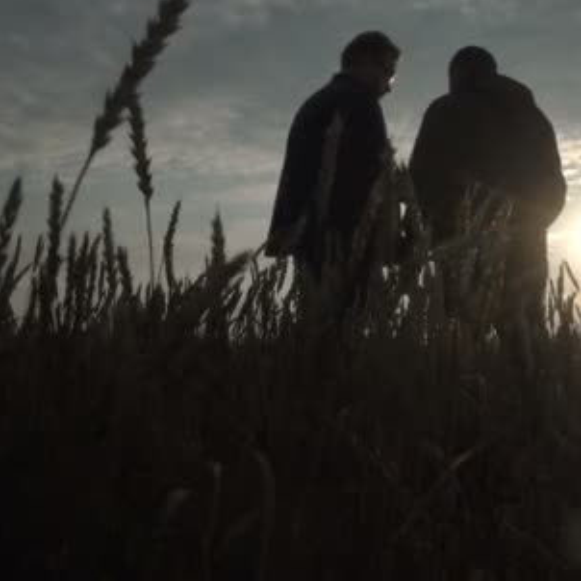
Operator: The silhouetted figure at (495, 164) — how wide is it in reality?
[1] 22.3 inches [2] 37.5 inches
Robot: 1
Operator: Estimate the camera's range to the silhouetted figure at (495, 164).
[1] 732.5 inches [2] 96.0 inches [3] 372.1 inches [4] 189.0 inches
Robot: 4
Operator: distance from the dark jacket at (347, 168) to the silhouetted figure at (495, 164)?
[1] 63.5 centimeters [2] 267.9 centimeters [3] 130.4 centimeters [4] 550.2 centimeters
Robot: 1
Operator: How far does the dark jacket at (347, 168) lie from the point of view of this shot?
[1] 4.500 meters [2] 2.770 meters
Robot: 1
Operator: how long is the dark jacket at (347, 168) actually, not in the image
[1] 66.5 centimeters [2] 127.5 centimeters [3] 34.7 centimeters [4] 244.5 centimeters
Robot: 1
